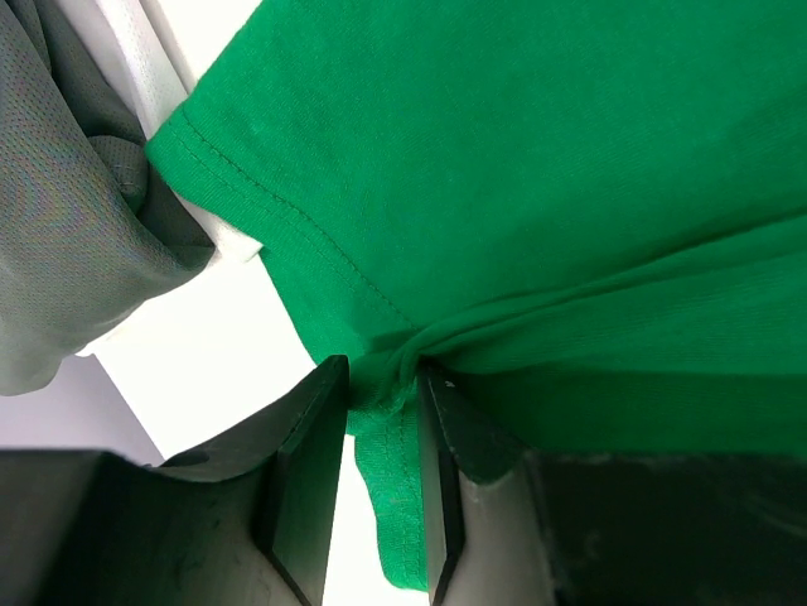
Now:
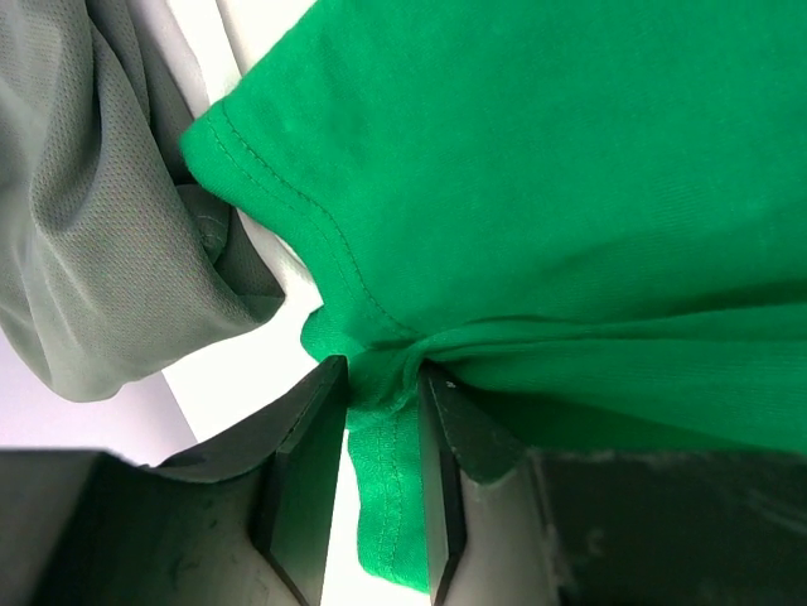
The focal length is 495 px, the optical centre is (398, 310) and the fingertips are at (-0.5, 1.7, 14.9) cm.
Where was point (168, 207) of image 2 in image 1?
[78, 153]
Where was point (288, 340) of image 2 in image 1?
[228, 298]
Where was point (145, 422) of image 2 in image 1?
[89, 414]
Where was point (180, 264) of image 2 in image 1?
[99, 213]
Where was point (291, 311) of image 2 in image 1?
[225, 264]
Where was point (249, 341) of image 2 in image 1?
[184, 299]
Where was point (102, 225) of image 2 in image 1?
[7, 174]
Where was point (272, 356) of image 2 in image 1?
[214, 322]
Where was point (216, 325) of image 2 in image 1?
[144, 277]
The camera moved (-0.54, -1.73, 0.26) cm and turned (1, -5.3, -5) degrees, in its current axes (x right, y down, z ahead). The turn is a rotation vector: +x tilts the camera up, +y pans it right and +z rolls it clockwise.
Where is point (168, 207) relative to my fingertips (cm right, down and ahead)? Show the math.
Same point in image 1: (78, 153)
Lens distortion: small
Corrected for the turn = (78, 153) rotated by (-1, 5.3, 5) degrees = (154, 146)
Disparity in y = 146 - 207 = -61 px
Pixels from centre = 146 - 310 = -164 px
Depth = (focal length * move down - pixels from centre * move ahead) / disparity = (495 * (-1.73) - (-164) * 0.26) / (-61) = (-856.35 - (-42.64)) / (-61) = -813.71 / (-61) = 13.3 cm
Right of the camera = (x - centre x) * depth / focal length = (168 - 398) * 13.3 / 495 = -6.2 cm
Down from the camera = (y - centre y) * depth / focal length = (207 - 310) * 13.3 / 495 = -2.8 cm
From the fingertips = (right, down, depth) - fingertips = (-6.2, -2.8, 13.3) - (-0.5, 1.7, 14.9) = (-5.7, -4.5, -1.6) cm
Between the fingers? no
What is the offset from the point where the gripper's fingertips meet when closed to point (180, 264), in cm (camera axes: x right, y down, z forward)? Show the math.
Same point in image 1: (99, 213)
Lens distortion: small
Corrected for the turn = (99, 213) rotated by (-1, 5.3, 5) degrees = (168, 204)
Disparity in y = 204 - 264 = -60 px
Pixels from centre = 204 - 310 = -106 px
Depth = (focal length * move down - pixels from centre * move ahead) / disparity = (495 * (-1.73) - (-106) * 0.26) / (-60) = (-856.35 - (-27.56)) / (-60) = -828.79 / (-60) = 13.8 cm
Right of the camera = (x - centre x) * depth / focal length = (180 - 398) * 13.8 / 495 = -6.1 cm
Down from the camera = (y - centre y) * depth / focal length = (264 - 310) * 13.8 / 495 = -1.3 cm
From the fingertips = (right, down, depth) - fingertips = (-6.1, -1.3, 13.8) - (-0.5, 1.7, 14.9) = (-5.6, -3.0, -1.1) cm
Between the fingers? no
